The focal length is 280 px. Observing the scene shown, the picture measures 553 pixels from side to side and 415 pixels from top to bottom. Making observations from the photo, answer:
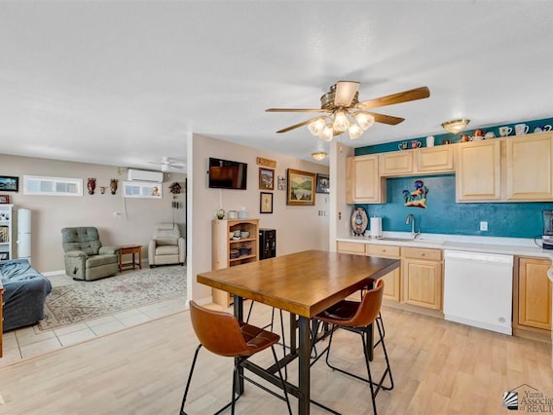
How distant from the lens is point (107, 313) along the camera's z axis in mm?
3523

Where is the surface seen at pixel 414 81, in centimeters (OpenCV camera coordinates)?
(107, -99, 221)

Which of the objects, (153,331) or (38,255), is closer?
(153,331)

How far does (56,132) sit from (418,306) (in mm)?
5282

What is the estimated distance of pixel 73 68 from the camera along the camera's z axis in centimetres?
194

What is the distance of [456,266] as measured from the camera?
3.29 metres

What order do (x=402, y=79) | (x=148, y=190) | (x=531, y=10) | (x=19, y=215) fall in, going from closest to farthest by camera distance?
(x=531, y=10)
(x=402, y=79)
(x=19, y=215)
(x=148, y=190)

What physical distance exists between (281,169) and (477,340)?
368 centimetres

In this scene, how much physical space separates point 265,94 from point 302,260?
1513 mm

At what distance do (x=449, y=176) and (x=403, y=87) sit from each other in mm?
2148

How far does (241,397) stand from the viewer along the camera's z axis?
201 cm

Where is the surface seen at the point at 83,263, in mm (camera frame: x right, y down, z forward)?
(-3630, 1049, 4998)

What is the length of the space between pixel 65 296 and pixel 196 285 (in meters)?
2.22

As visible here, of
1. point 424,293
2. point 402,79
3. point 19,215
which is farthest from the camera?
point 19,215

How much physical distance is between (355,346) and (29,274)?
13.4 feet

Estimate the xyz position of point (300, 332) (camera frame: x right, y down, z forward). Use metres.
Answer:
(0.13, 0.71, 1.58)

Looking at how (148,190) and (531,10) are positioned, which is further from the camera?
(148,190)

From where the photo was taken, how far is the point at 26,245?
501cm

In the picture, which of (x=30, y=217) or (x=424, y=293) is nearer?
(x=424, y=293)

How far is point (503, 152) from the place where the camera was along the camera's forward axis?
3318 mm

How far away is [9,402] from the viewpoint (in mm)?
1858

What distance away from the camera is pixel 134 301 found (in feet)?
13.0

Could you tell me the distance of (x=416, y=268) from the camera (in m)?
3.60
